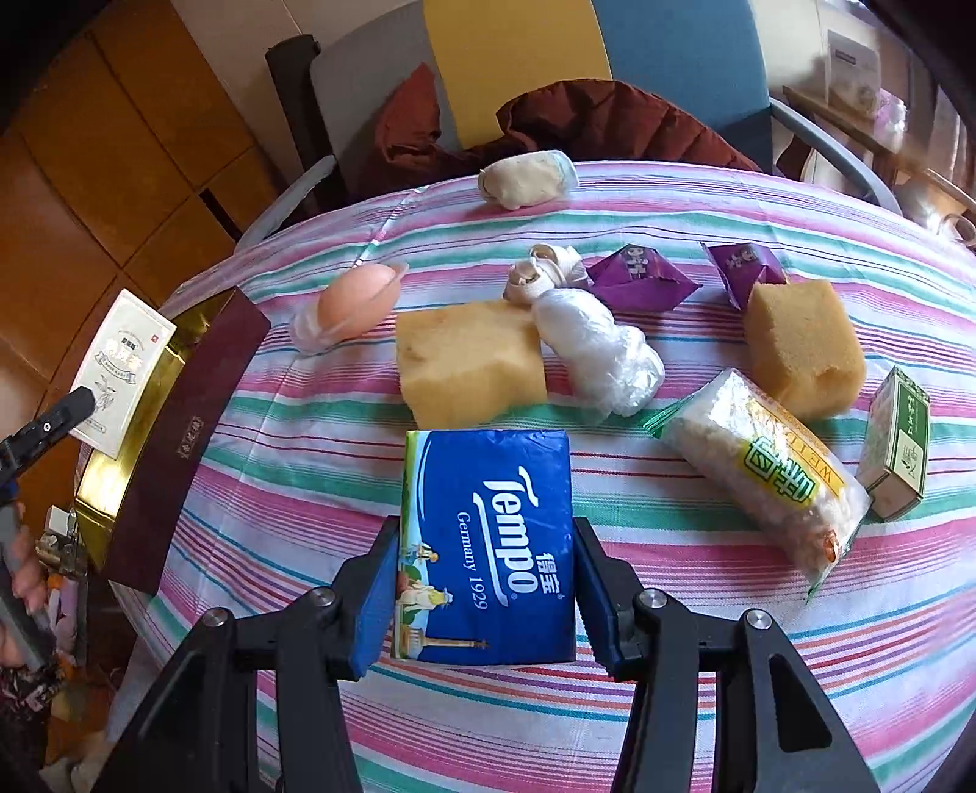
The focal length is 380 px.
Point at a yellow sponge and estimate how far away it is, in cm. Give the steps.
Position in the image: (469, 362)
Edges: (399, 374), (541, 355)
Size in the image = sqrt((541 - 399)**2 + (374 - 355)**2) = 143 px
Actual size ~ 6.4 cm
Depth = focal length * actual size / size in the image = 380 * 6.4 / 143 = 17.0 cm
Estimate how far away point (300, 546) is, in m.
0.173
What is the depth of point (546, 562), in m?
0.098
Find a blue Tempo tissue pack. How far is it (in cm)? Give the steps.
Position in the image: (486, 516)
Edges: (400, 547), (572, 547)
Size in the image = 572 - 400 = 172 px
Actual size ~ 4.9 cm
Depth = focal length * actual size / size in the image = 380 * 4.9 / 172 = 10.8 cm
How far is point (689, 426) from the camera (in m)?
0.134
